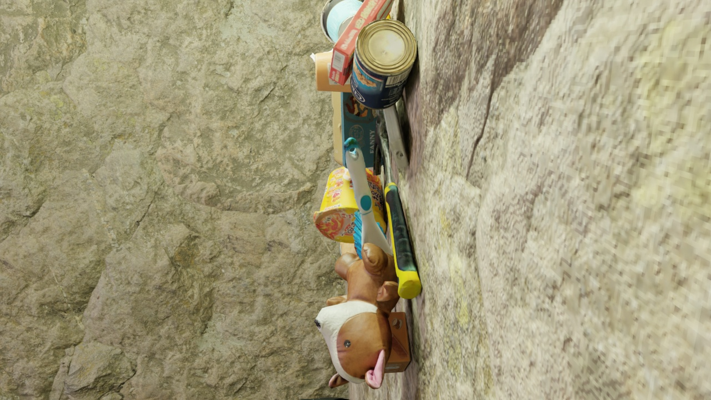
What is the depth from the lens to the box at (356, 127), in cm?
92.5
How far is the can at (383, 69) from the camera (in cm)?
65.3
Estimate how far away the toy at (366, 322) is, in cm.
71.7
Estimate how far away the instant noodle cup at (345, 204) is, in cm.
100.2
